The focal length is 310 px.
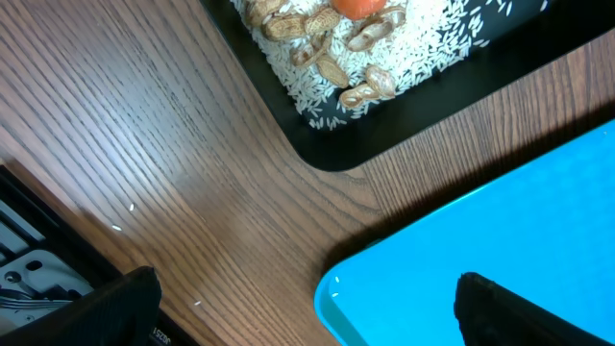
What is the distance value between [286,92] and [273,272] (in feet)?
0.478

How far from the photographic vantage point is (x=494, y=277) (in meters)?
0.276

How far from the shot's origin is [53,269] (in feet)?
0.682

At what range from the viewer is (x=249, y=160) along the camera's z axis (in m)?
0.208

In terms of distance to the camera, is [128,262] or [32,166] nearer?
[32,166]

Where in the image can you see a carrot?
(360, 7)

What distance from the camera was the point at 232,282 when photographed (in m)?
0.255

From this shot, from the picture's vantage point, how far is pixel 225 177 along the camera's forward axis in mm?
212

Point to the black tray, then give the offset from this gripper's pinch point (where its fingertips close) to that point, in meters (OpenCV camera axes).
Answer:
(317, 153), offset (0.006, -0.046, 0.089)

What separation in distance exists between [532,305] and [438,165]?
159 mm

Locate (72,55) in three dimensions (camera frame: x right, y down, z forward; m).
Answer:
(-0.131, -0.066, 0.171)

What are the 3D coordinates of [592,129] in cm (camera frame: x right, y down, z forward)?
(19.1, -3.0, 20.8)

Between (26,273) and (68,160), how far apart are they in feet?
0.278

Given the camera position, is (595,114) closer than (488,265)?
Yes

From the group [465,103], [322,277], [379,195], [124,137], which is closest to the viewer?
[465,103]

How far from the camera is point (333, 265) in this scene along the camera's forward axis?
24.0 centimetres

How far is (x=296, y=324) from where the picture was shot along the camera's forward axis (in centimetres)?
28.4

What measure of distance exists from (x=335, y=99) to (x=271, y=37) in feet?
0.172

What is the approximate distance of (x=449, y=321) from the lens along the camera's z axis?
298 millimetres
